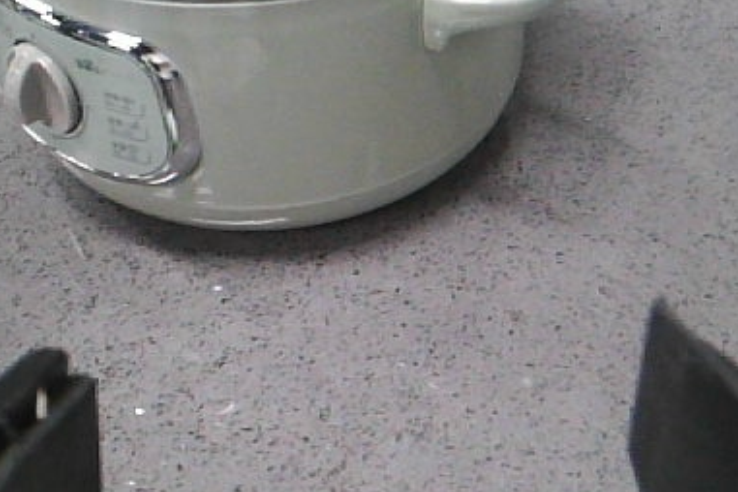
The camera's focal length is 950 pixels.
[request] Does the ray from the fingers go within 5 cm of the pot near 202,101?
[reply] no
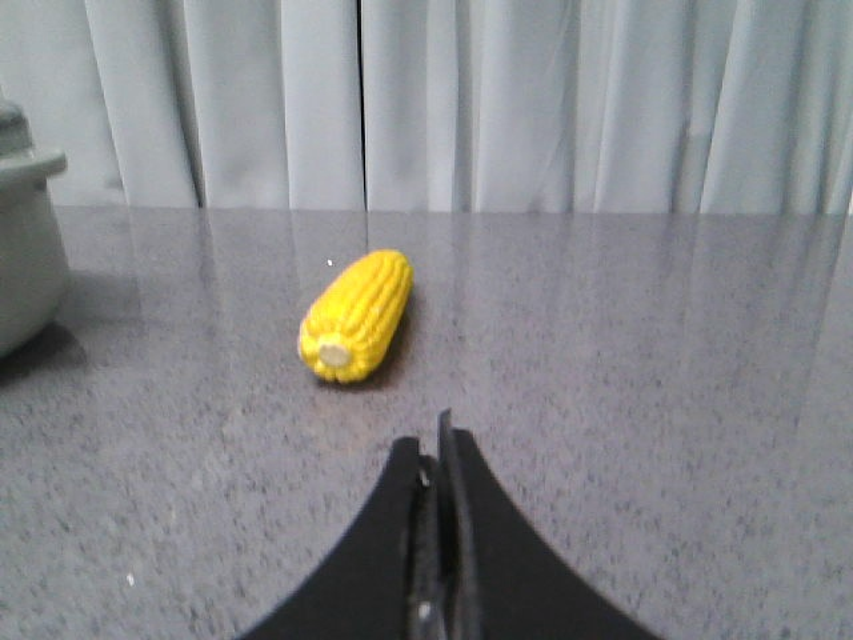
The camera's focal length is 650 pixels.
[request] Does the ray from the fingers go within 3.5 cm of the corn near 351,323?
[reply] no
